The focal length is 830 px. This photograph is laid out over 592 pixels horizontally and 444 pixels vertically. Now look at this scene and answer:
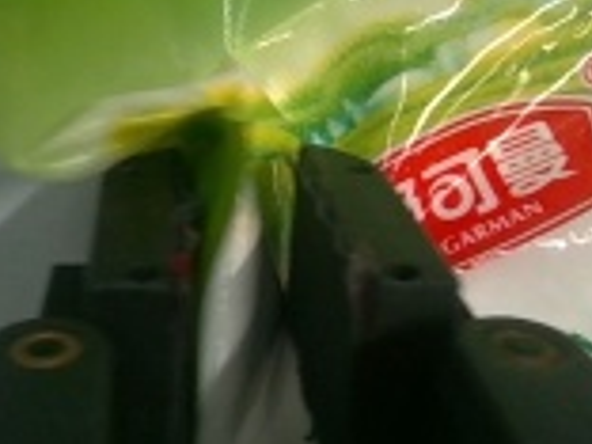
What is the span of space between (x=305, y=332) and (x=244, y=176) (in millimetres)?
19

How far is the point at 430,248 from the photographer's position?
8.1 cm

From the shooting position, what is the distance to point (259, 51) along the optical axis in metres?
0.096

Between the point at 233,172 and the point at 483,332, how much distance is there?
0.108ft

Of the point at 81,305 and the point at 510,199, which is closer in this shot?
the point at 81,305

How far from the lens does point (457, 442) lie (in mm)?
72

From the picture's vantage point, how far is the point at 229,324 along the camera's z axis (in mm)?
90

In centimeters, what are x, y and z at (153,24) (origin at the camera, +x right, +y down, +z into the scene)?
(-1.6, -2.2, 8.9)

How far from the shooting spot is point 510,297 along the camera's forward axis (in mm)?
103

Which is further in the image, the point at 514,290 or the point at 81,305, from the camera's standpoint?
the point at 514,290

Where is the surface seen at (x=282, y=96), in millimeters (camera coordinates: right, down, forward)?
(-2, -15, 98)

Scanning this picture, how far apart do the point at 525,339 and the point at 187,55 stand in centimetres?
4.5

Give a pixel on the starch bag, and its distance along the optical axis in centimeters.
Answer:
(529,24), 10.7 centimeters

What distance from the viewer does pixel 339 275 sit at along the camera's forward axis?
0.255 feet

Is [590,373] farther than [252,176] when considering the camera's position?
No

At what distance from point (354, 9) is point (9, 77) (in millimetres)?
42

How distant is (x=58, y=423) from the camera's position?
0.194 feet

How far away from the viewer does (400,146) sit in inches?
3.97
